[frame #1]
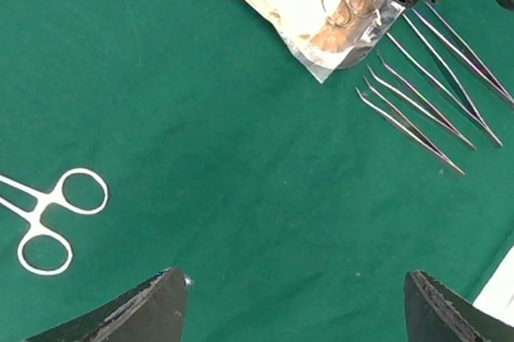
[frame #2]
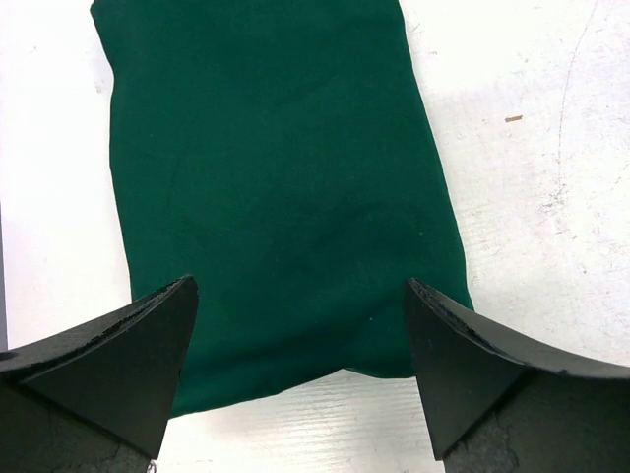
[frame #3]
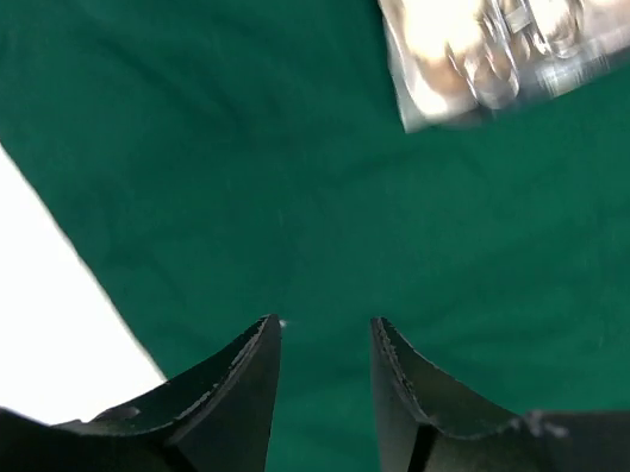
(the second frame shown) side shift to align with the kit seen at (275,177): Left 0.7 inches
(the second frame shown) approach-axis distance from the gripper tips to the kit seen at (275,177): 3.6 inches
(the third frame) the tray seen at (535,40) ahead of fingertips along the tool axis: 6.7 inches
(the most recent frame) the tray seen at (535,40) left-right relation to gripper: Right
